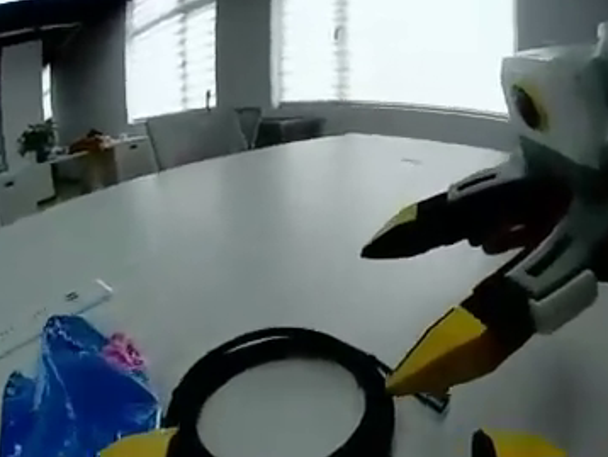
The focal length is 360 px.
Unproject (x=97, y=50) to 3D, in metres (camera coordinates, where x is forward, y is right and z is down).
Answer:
(4.149, -3.022, -2.638)

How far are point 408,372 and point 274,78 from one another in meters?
2.785

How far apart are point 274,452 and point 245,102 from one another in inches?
117.85

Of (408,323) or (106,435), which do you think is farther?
(408,323)

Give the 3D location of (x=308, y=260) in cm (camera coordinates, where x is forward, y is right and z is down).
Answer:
(38.1, 0.4, 3.4)

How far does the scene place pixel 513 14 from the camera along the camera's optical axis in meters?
1.473

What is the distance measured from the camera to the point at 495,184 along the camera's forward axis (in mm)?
188

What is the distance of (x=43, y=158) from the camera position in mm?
2788

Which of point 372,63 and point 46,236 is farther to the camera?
point 372,63

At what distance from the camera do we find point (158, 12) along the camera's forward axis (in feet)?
11.144

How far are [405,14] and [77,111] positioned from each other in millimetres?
5239

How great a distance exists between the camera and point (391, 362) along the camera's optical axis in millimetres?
224

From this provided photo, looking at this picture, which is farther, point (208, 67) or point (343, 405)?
point (208, 67)

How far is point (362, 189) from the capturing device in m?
0.662

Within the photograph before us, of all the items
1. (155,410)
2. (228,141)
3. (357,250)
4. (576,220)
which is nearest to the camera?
(576,220)

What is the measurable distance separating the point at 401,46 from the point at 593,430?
2.267 meters

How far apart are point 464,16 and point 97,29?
4.904 meters

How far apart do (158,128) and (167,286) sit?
119.6cm

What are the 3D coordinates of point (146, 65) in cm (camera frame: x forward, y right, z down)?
(374.3, -191.0, -198.5)

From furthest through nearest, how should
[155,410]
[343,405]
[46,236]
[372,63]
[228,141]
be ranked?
[372,63]
[228,141]
[46,236]
[343,405]
[155,410]

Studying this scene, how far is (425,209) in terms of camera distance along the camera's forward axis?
22.6 cm

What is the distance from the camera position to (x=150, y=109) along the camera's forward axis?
3868 millimetres

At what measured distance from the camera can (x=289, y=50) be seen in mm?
2507
